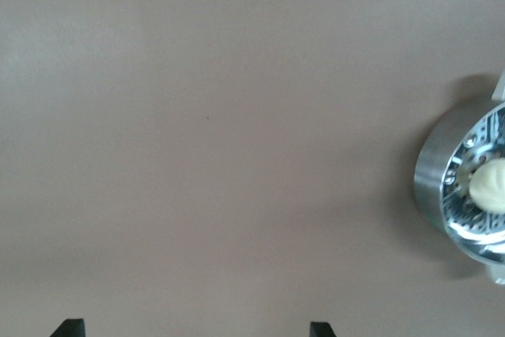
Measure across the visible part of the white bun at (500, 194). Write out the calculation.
True size ≈ 8.2 cm
Edge pixels: (500, 158), (500, 214)
Apparent size = 214 − 158 = 56 px
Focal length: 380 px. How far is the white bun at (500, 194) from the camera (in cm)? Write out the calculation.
Depth = focal length × true size / apparent size = 380 × 8.2 / 56 = 55.6 cm
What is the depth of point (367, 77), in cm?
53.0
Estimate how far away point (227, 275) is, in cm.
61.7
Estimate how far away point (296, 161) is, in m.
0.564
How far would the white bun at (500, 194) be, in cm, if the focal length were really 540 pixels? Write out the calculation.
Depth = focal length × true size / apparent size = 540 × 8.2 / 56 = 79.1 cm
